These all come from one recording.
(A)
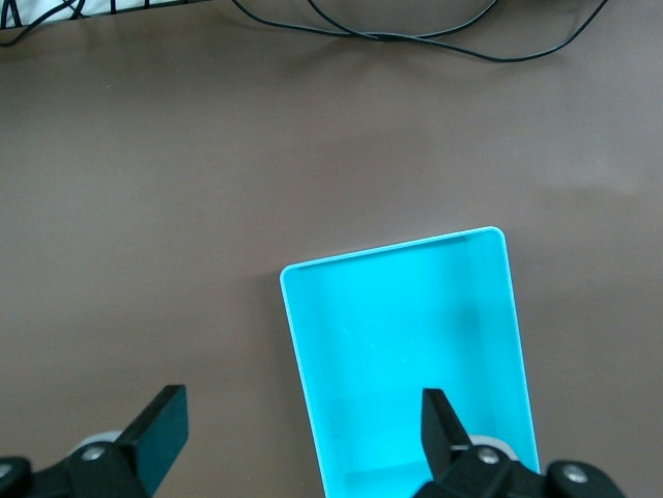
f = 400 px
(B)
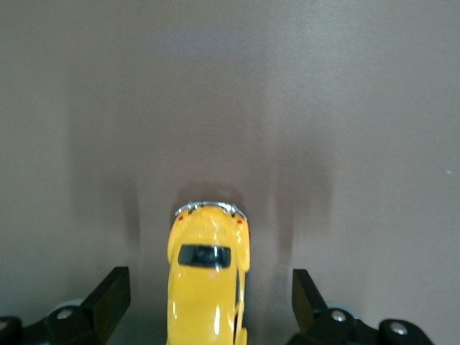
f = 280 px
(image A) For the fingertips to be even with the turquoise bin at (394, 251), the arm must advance 35.8 cm.
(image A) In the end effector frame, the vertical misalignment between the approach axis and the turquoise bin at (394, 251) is 1.7 cm up.
